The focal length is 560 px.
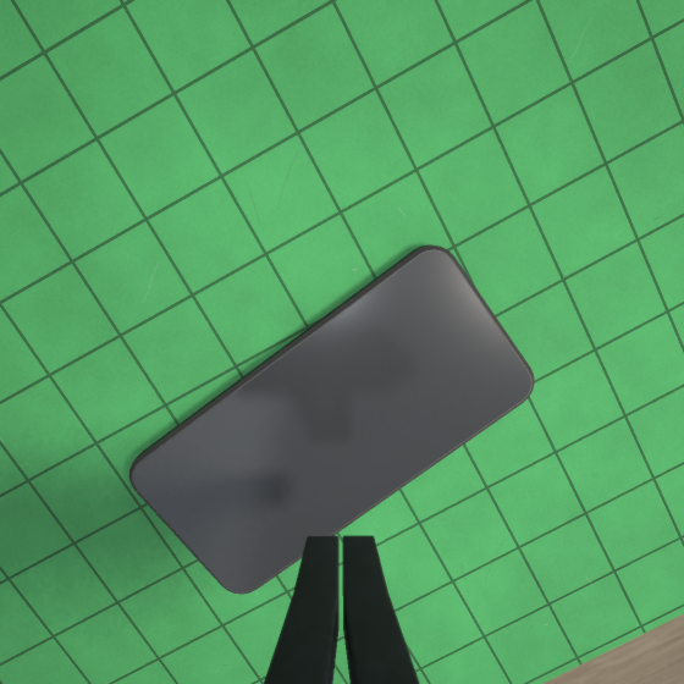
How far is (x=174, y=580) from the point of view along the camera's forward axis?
228 mm

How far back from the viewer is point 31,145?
0.19 m

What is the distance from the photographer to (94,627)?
0.755 ft

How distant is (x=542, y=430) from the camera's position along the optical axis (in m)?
0.22

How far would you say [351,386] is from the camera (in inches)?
8.12

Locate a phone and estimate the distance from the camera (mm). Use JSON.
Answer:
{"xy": [335, 420], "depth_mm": 209}

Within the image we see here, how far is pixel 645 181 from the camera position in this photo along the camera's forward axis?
204mm

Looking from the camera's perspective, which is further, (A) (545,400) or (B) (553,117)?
(A) (545,400)

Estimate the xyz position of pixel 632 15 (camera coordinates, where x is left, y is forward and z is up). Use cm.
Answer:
(-10.0, 19.3, 11.2)

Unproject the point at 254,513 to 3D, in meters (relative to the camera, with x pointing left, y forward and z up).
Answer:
(0.033, 0.215, -0.066)

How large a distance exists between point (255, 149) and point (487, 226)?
88 millimetres

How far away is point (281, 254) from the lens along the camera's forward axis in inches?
8.01

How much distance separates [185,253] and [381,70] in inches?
3.69

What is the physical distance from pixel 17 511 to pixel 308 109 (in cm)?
18.7

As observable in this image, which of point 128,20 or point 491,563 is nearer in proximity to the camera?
point 128,20

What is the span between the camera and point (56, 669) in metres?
0.23

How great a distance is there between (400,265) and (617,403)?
10.5 cm

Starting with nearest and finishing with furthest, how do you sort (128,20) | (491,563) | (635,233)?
1. (128,20)
2. (635,233)
3. (491,563)
